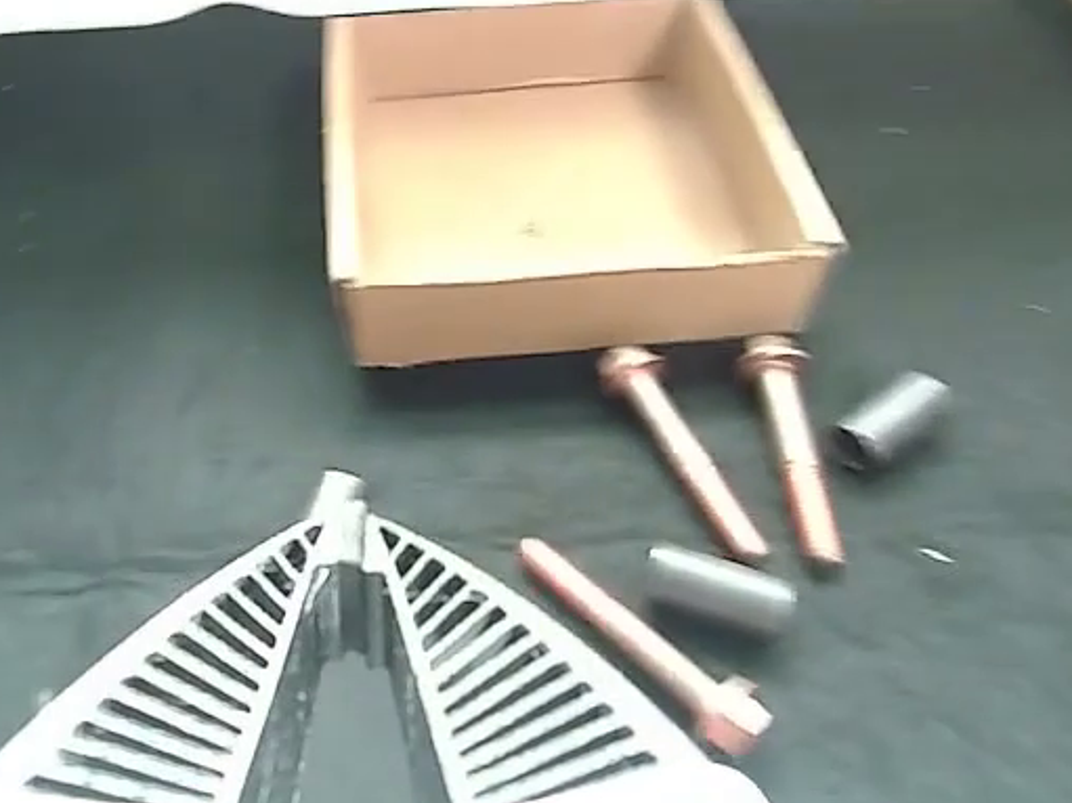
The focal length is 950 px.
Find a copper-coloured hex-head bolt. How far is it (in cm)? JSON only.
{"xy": [630, 370], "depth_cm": 30.1}
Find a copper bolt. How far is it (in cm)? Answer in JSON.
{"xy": [733, 720], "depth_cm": 22.3}
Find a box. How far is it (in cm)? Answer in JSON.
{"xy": [561, 177], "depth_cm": 36.2}
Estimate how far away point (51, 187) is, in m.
0.365
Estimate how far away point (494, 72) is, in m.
0.396
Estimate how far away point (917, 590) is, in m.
0.271
